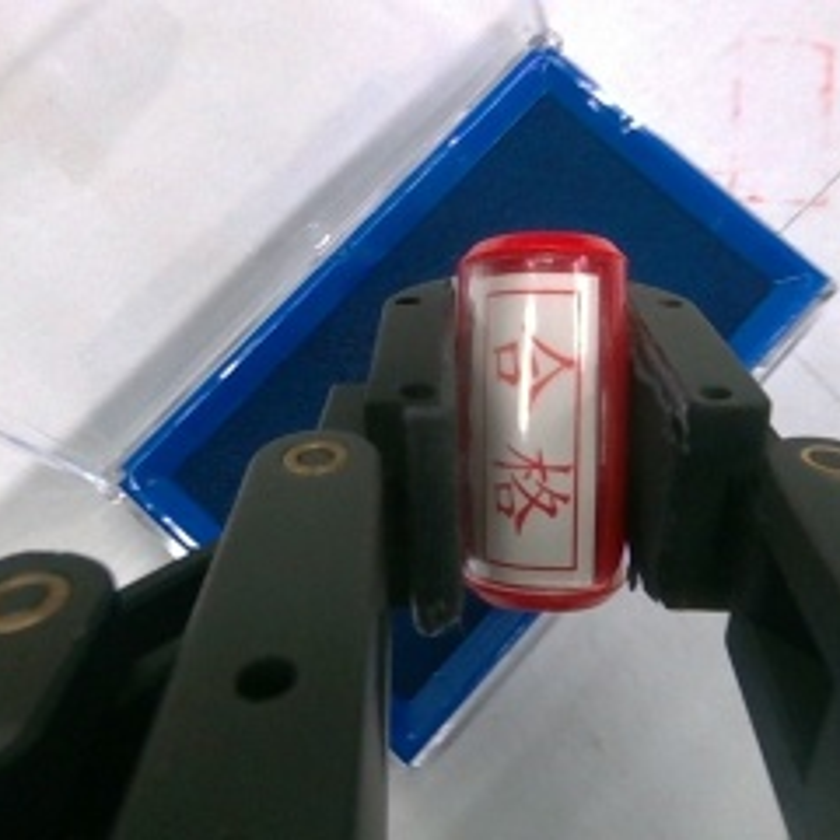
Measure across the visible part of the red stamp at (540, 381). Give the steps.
Physical span ≈ 4.9 cm
Edges: (540, 232), (540, 610)
Span in pixels = 610 − 232 = 378 px
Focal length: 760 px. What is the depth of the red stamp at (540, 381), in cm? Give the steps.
Distance from the camera = focal length × physical span / span in pixels = 760 × 4.9 / 378 = 9.9 cm
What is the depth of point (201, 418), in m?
0.155
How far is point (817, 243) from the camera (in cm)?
17.9
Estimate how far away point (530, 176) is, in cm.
16.5
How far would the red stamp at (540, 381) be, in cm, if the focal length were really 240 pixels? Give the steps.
Distance from the camera = focal length × physical span / span in pixels = 240 × 4.9 / 378 = 3.1 cm
